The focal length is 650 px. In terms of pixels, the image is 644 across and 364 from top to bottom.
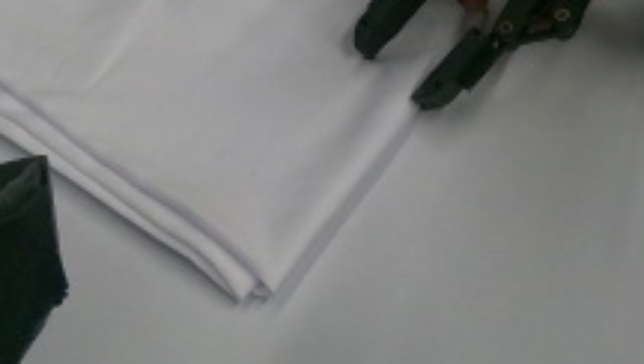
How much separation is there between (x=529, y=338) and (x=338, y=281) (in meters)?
0.068

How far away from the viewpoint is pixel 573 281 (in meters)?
0.248

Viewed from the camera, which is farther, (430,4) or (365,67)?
(430,4)

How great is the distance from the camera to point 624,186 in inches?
11.35

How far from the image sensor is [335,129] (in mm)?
268

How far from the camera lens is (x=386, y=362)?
0.691 ft

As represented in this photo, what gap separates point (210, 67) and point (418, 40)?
0.104 meters

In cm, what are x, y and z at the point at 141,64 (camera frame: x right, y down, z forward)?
(-7.6, -5.0, 26.9)

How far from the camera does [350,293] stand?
0.224 m

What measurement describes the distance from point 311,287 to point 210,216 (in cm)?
4.3

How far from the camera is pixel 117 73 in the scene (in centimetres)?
26.4

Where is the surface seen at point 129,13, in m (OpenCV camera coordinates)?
(-0.086, -0.076, 0.284)

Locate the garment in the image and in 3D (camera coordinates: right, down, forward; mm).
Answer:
[156,61], at (-71, -52, 272)

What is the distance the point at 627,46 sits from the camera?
36.6cm

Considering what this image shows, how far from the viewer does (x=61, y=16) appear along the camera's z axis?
10.83 inches

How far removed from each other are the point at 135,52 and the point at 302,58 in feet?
0.240

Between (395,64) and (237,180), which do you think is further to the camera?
(395,64)

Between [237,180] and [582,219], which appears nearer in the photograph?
[237,180]
